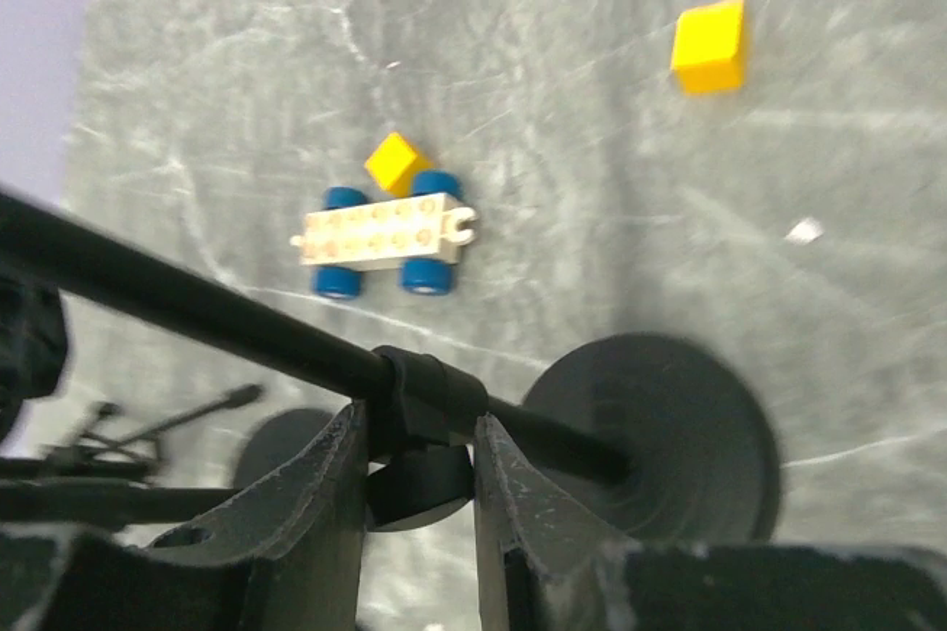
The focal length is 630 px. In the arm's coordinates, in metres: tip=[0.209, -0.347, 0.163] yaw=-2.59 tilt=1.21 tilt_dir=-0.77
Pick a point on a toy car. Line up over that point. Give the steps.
Toy car: at (405, 232)
Going straight down, the gripper lands at: (426, 425)
Offset right in the image ≈ -0.098 m
Offset up in the image ≈ 0.120 m
Image right, in the arm's axes = (cos(yaw), sin(yaw)) = (cos(-2.59), sin(-2.59)) = (-0.852, -0.524)
Image up, in the arm's axes = (-sin(yaw), cos(yaw)) = (0.524, -0.852)
Move = offset right · image right + offset up · image up = -0.098 · (-0.852, -0.524) + 0.120 · (0.524, -0.852) = (0.146, -0.051) m
Goal = tip + move = (0.209, -0.347) + (0.146, -0.051) = (0.355, -0.398) m
Distance to move = √(0.146² + (-0.051)²) = 0.155 m
Lined up before the move (within 0.02 m)? 0.155 ≥ 0.02, so no
